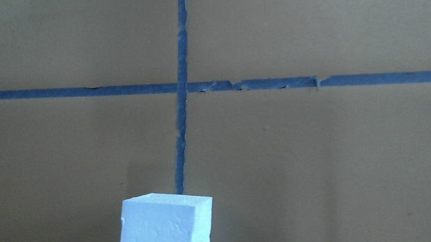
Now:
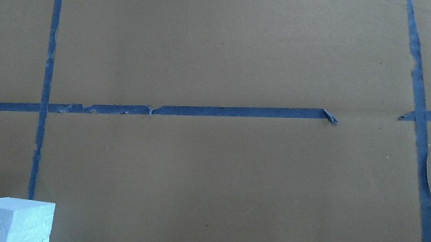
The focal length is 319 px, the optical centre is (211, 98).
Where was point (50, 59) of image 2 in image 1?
[183, 31]
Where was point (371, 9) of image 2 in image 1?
out of view
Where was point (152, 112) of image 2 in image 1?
[321, 84]
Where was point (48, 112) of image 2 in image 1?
[188, 92]
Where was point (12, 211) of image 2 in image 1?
[193, 207]
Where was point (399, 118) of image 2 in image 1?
out of view
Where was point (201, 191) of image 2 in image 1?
[398, 175]
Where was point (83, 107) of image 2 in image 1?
[232, 84]
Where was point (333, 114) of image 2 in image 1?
out of view
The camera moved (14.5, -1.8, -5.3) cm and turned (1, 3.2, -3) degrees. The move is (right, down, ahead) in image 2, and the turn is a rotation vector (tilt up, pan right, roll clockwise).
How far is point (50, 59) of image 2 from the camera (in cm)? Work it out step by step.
Same point in image 1: (183, 31)
Lens distortion: small
Corrected for the turn = (183, 31) rotated by (-1, -3.2, 3) degrees = (168, 35)
Shift in x = 168 - 50 = 118 px
Pixels from centre = 168 - 211 = -43 px
Depth = (focal length × move right - pixels from centre × move ahead) / shift = (319 × 14.5 - (-43) × (-5.3)) / 118 = (4625.5 - 227.9) / 118 = 4397.6 / 118 = 37.3 cm
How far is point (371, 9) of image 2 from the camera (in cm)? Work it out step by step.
Same point in image 1: out of view, so can't triangulate
Depth by eye ≈ 33.0 cm
